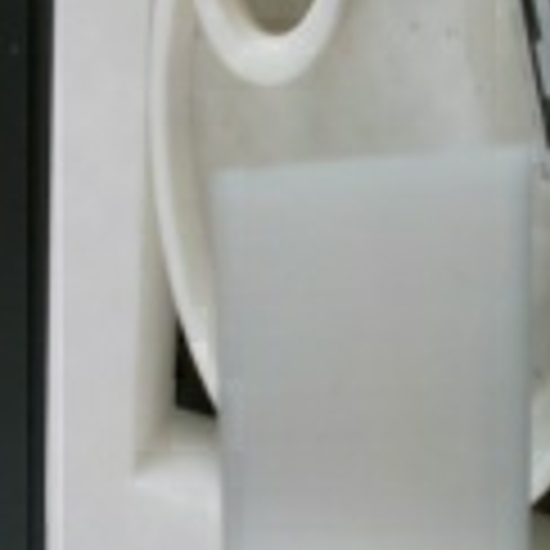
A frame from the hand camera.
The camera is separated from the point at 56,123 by 5.9 inches.
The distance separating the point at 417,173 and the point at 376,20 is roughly 3.4 inches.
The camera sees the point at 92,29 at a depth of 5.8 inches.
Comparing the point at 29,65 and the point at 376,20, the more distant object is the point at 29,65.
